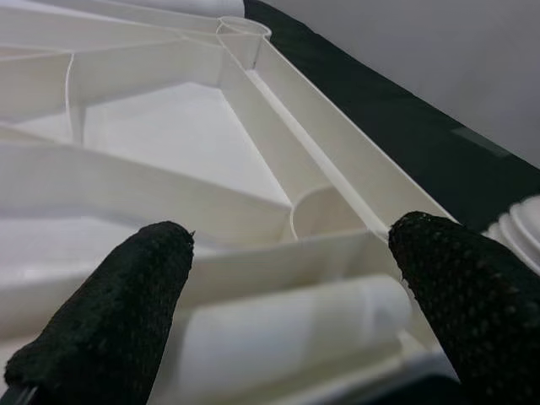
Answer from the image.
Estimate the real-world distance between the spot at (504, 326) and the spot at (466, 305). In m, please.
Roughly 0.008m.
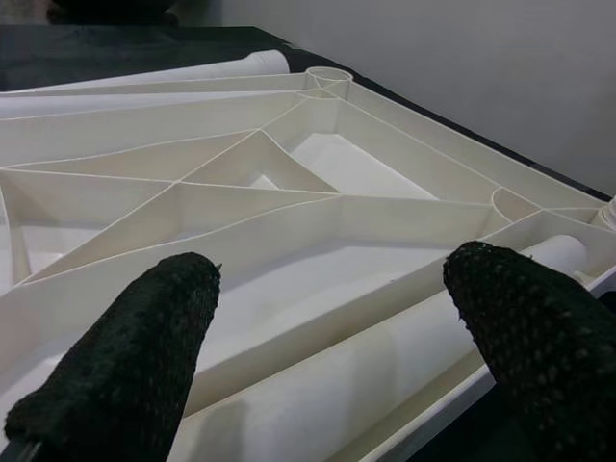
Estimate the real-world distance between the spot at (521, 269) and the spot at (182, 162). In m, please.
Roughly 0.239m.
